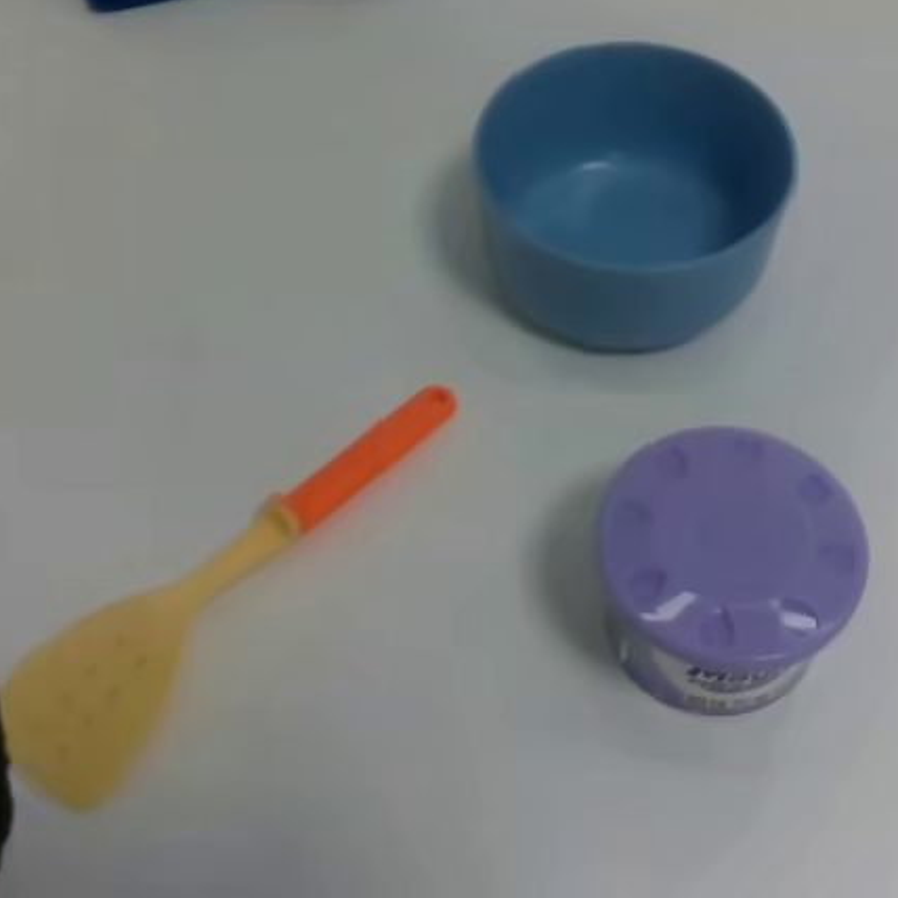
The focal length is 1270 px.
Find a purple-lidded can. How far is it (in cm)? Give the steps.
Location: (729, 567)
Endpoints: (732, 429), (732, 714)
Apparent size = 714 - 429 = 285 px
True size ≈ 8.3 cm
Distance from the camera = focal length × true size / apparent size = 1270 × 8.3 / 285 = 37.0 cm
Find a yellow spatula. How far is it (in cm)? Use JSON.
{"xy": [223, 571], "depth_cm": 40.3}
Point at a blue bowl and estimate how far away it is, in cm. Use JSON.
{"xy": [634, 187], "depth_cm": 50.1}
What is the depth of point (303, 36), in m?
0.57
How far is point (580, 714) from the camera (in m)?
0.38
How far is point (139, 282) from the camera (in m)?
0.48
